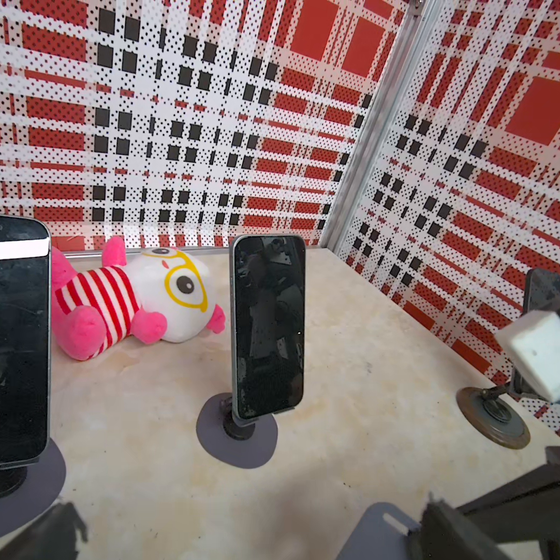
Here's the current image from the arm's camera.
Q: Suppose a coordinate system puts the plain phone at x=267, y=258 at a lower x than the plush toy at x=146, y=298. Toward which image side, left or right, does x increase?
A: Left
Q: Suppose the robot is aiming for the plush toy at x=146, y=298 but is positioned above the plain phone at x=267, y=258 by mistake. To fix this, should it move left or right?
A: Left
